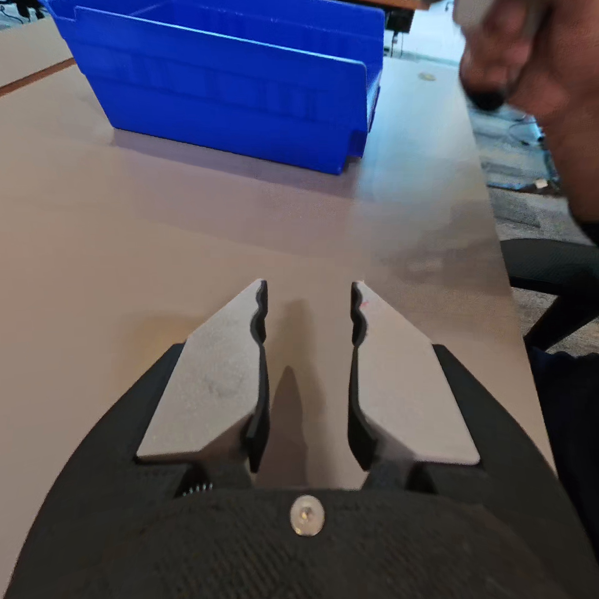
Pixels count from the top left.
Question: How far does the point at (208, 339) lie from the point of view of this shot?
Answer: 9.6 cm

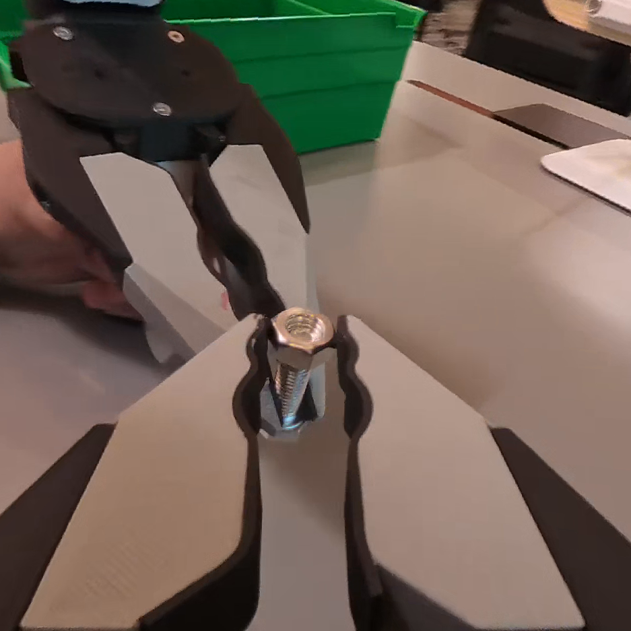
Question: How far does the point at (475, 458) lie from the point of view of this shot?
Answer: 8.6 cm

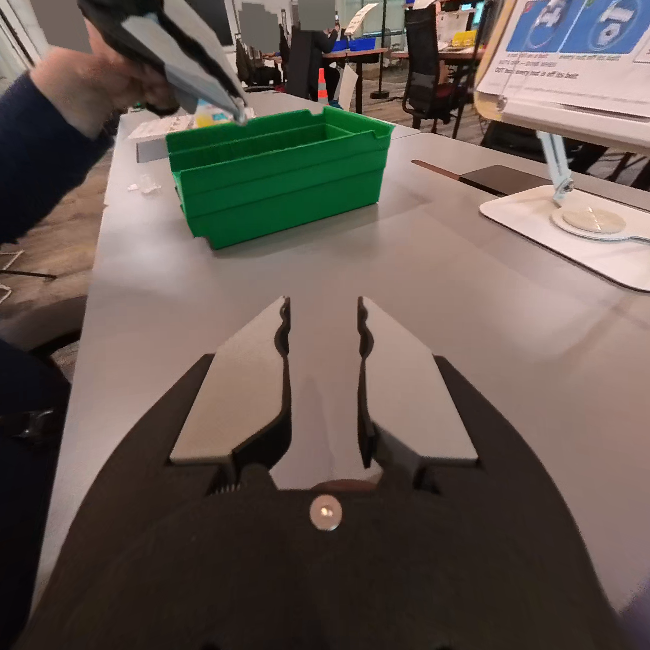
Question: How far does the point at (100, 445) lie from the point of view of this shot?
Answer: 19.8 cm

